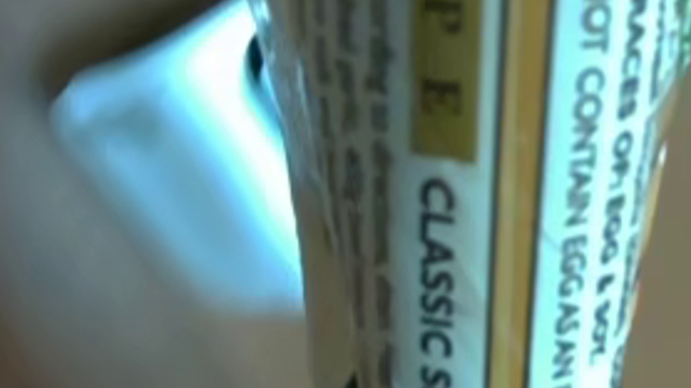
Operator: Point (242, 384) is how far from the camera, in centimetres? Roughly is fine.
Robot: 30 centimetres
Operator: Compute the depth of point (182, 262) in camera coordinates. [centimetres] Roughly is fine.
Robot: 28 centimetres
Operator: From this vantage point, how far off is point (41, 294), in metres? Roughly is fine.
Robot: 0.25 metres
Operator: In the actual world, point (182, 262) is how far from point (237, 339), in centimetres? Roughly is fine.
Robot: 3 centimetres
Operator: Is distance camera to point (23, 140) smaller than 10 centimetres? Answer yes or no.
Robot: No
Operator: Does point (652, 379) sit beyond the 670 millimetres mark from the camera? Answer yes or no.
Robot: No
